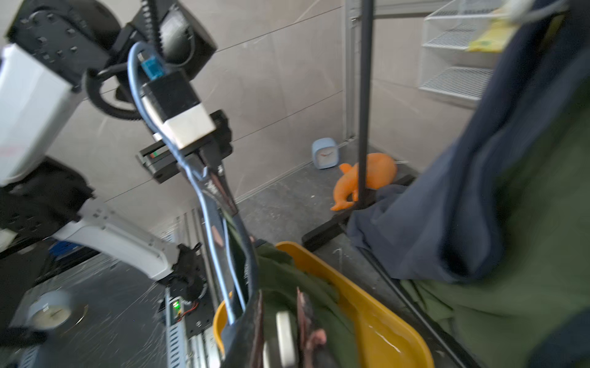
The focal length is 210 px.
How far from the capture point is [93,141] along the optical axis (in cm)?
55.0

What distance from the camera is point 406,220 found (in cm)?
26.5

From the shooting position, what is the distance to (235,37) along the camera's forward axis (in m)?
0.573

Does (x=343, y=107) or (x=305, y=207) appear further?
(x=343, y=107)

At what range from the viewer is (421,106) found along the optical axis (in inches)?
23.95

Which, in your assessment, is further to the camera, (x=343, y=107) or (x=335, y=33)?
(x=343, y=107)

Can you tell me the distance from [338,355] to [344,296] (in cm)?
13.2

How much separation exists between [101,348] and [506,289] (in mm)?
770

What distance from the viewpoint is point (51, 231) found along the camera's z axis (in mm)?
313

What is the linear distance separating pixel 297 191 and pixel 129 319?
57.8 centimetres

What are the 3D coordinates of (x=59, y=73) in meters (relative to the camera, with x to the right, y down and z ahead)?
(-0.223, -0.103, 0.204)

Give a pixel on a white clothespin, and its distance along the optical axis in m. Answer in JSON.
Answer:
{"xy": [284, 331], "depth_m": 0.070}

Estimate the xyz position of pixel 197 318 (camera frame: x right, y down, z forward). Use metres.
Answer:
(-0.207, 0.300, 0.495)

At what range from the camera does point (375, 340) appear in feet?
1.297

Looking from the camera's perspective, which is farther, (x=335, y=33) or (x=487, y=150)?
(x=335, y=33)

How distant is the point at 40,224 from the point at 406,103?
2.839ft

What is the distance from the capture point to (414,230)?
25.7cm

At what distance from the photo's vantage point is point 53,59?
7.75 inches
